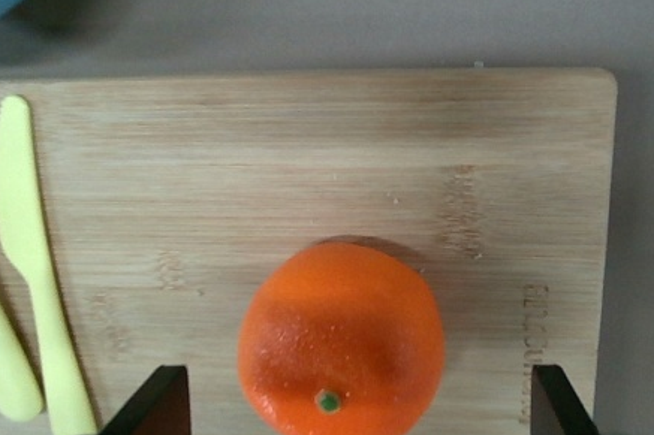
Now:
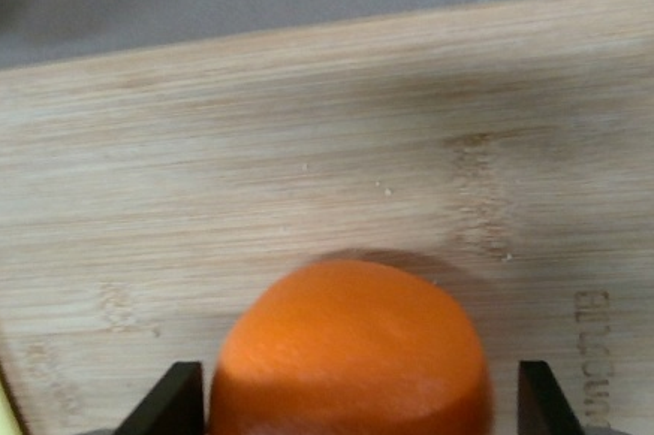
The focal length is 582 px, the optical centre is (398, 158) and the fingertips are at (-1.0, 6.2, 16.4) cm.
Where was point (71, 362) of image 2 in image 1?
[125, 311]
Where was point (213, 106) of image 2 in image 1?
[268, 125]
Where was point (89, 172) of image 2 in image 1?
[162, 165]
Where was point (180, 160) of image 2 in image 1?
[237, 163]
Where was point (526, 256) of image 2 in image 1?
[491, 256]
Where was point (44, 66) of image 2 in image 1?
[136, 80]
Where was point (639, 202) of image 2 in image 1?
[576, 224]
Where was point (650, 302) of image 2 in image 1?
[577, 296]
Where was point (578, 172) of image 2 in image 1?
[535, 199]
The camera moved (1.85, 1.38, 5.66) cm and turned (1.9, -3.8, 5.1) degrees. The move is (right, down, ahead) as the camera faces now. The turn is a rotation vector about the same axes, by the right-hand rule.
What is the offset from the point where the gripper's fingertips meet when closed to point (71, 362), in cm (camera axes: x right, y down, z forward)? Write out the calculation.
Same point in image 1: (125, 311)
Lens distortion: small
With the camera's turn undone = (125, 311) rotated by (-1.9, 3.8, -5.1) degrees = (183, 349)
Shift in x = 183 − 71 = 112 px
Pixels from centre = 183 − 398 = -215 px
Depth = (focal length × move right − pixels from centre × move ahead) / shift = (582 × 1.85 − (-215) × 5.66) / 112 = (1076.7 − (-1216.9)) / 112 = 2293.6 / 112 = 20.5 cm
Right of the camera ≈ -11.7 cm
Down from the camera ≈ 7.3 cm
Offset = (right, down, depth) − fingertips = (-11.7, 7.3, 20.5) − (-1.0, 6.2, 16.4) = (-10.7, 1.1, 4.1) cm
Would closing now pinch that exact spot? no
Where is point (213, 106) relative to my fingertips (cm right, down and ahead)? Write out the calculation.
Same point in image 1: (268, 125)
Lens distortion: small
With the camera's turn undone = (268, 125) rotated by (-1.9, 3.8, -5.1) degrees = (307, 154)
Shift in x = 307 − 213 = 94 px
Pixels from centre = 307 − 398 = -91 px
Depth = (focal length × move right − pixels from centre × move ahead) / shift = (582 × 1.85 − (-91) × 5.66) / 94 = (1076.7 − (-515.06)) / 94 = 1591.76 / 94 = 16.9 cm
Right of the camera = (x − centre x) × depth / focal length = (213 − 398) × 16.9 / 582 = -5.4 cm
Down from the camera = (y − centre y) × depth / focal length = (106 − 158) × 16.9 / 582 = -1.5 cm
Offset = (right, down, depth) − fingertips = (-5.4, -1.5, 16.9) − (-1.0, 6.2, 16.4) = (-4.4, -7.7, 0.5) cm
Would closing now pinch that exact spot? no
